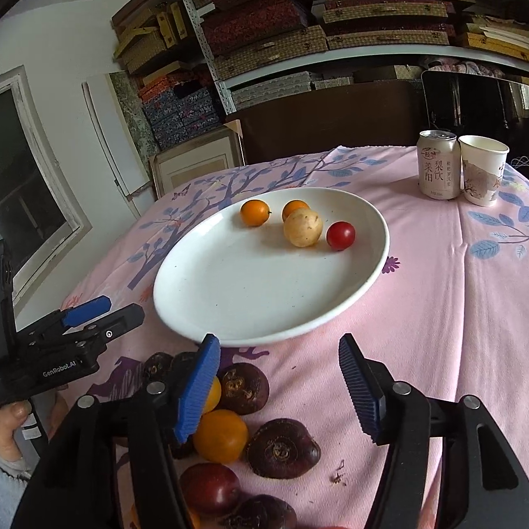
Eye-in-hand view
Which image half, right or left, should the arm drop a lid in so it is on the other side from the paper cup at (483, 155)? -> left
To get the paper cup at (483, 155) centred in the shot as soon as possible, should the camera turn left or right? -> right
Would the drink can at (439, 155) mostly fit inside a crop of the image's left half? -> no
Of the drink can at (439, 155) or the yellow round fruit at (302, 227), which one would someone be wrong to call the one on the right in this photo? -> the yellow round fruit
